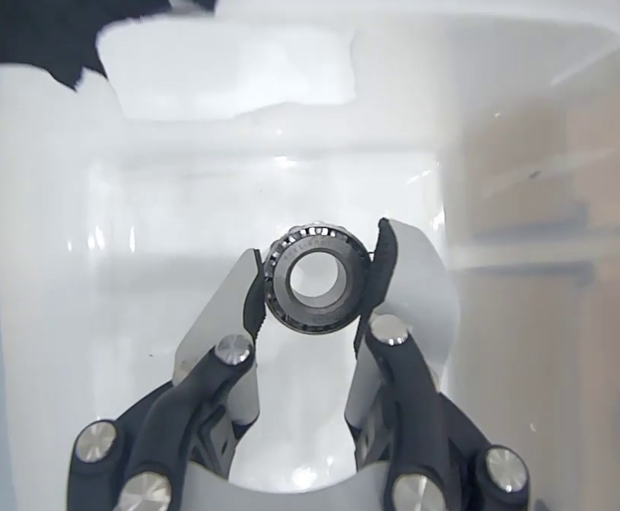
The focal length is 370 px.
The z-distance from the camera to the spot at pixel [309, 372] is 17.1 cm.
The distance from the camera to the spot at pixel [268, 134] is 15.5 cm.
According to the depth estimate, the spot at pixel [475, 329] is 17.0 cm from the camera.
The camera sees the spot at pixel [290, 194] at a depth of 17.1 cm.
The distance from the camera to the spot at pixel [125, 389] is 16.0 cm.
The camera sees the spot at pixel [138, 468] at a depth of 6.1 cm.
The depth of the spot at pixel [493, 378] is 15.8 cm.
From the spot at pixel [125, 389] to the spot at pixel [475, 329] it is 16.2 cm.
